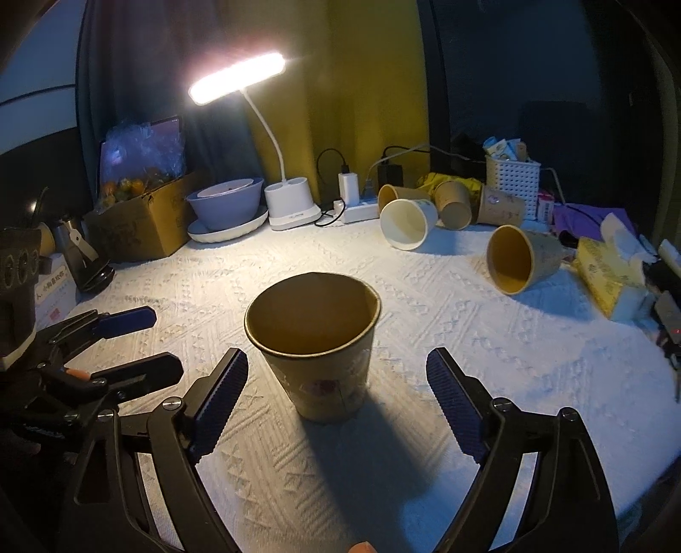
Seen from the camera, point (407, 265) lies at a depth of 0.32 m.
Seen from the camera, point (220, 404) lies at a depth of 0.08 m.
The z-distance from the camera to point (329, 490) is 0.12 m.
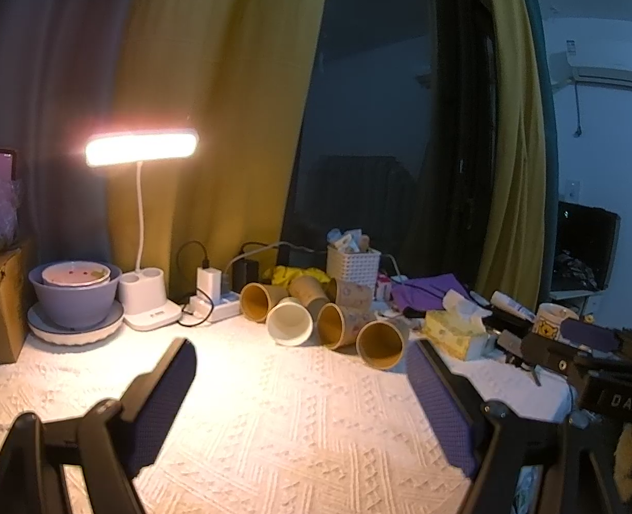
Seen from the camera, point (380, 76) lies at a depth of 1.05 m.
Seen from the camera, point (333, 454) lies at a depth of 0.27 m.
The z-distance from the camera to point (221, 246) is 0.60 m.
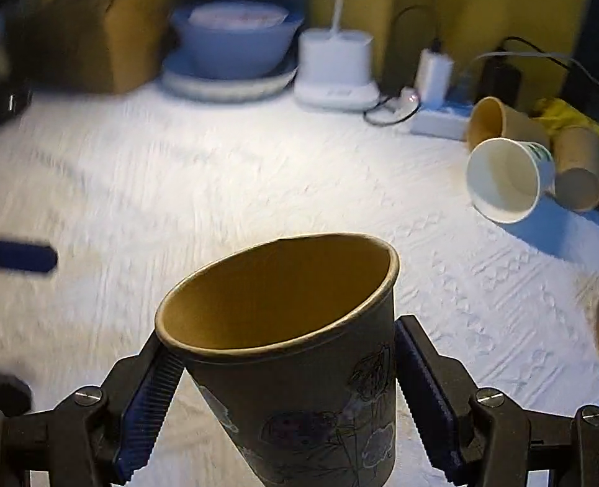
Seen from the camera, point (581, 102) lies at a depth of 0.39 m.
Seen from the camera, point (321, 263) lies at a depth of 0.13 m.
The z-distance from the camera to point (366, 200) is 0.31 m.
